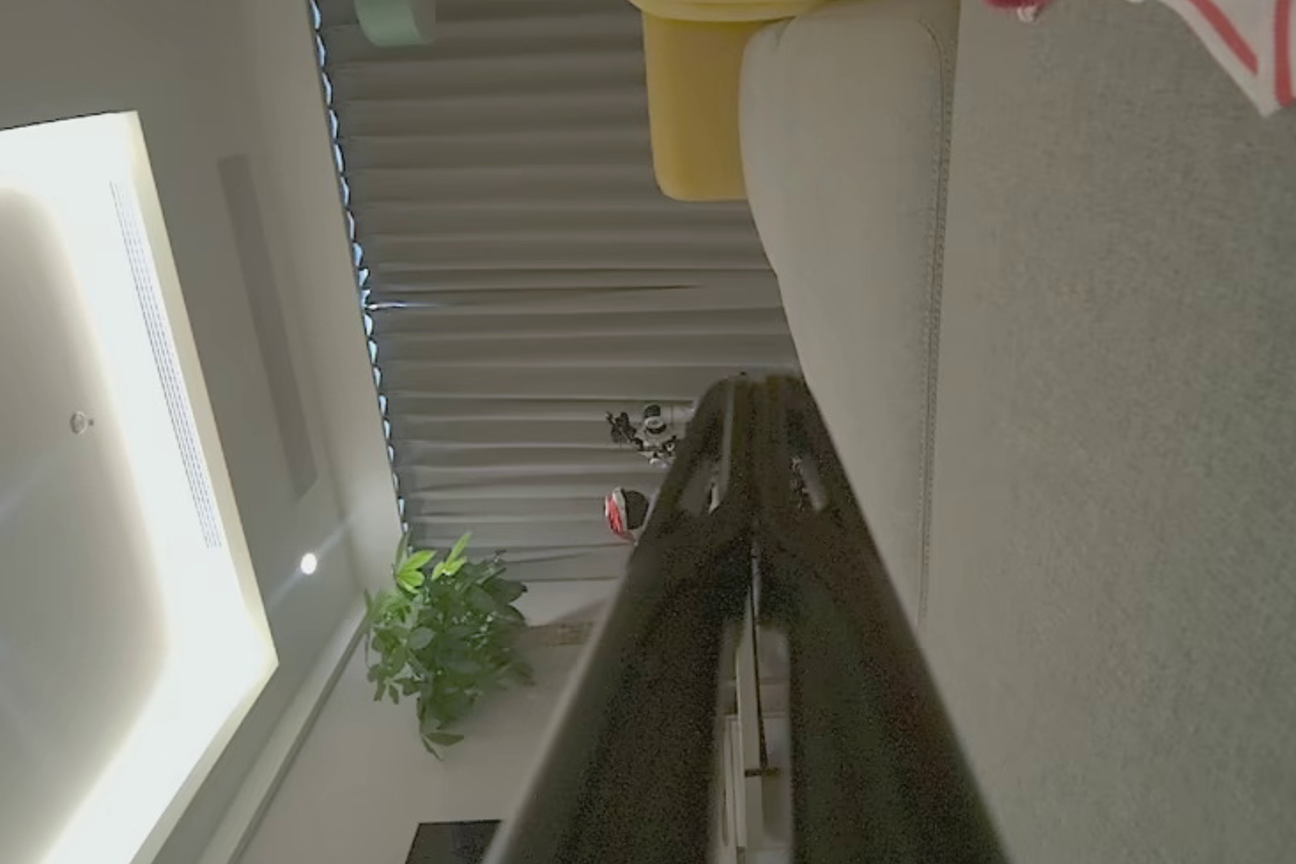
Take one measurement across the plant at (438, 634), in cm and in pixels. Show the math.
Physical size ≈ 69.8 cm
Endpoints: (375, 684), (510, 579)
Apparent size = sqrt((510 - 375)^2 + (684 - 579)^2) = 171 px
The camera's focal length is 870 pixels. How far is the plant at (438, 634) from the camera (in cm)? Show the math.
Distance from the camera = focal length * physical size / apparent size = 870 * 69.8 / 171 = 355.1 cm
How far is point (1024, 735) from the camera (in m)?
0.317
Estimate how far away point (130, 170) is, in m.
2.814
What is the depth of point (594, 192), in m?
3.857
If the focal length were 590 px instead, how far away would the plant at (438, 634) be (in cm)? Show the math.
Distance from the camera = focal length * physical size / apparent size = 590 * 69.8 / 171 = 240.8 cm
